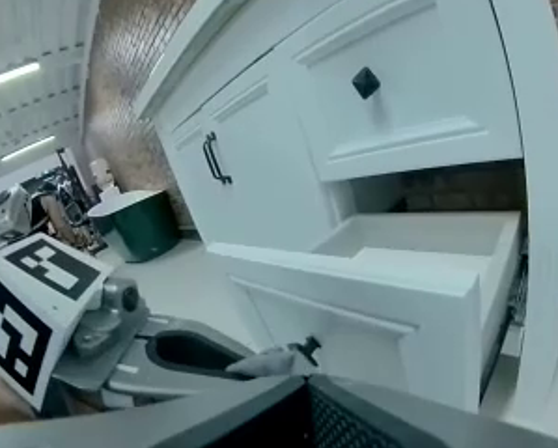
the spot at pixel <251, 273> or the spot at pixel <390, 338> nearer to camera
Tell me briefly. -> The spot at pixel <390, 338> is closer to the camera.
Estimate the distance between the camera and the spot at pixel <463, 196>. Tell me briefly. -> That's 695 mm.
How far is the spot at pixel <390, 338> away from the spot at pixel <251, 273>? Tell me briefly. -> ~146 mm
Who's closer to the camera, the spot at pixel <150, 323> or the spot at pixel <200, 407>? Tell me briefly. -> Closer: the spot at pixel <200, 407>
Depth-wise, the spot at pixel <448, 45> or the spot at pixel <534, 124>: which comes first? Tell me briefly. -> The spot at pixel <534, 124> sits closer.
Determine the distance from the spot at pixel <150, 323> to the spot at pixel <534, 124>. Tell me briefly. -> Approximately 371 mm.
